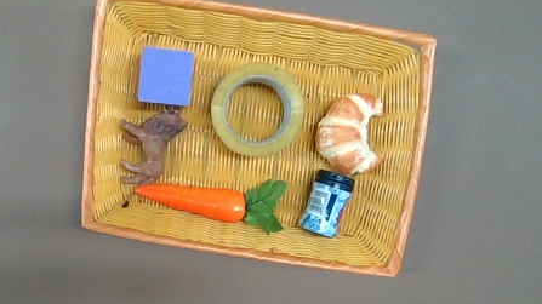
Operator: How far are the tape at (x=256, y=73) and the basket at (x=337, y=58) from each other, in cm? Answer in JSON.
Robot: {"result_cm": 11.1}
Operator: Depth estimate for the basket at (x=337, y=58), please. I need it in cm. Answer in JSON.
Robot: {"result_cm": 58.1}
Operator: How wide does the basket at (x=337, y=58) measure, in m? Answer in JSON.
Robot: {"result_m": 0.397}
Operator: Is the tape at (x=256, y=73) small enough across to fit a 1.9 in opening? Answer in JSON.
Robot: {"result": false}
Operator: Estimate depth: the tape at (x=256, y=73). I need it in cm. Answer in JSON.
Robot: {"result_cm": 55.4}
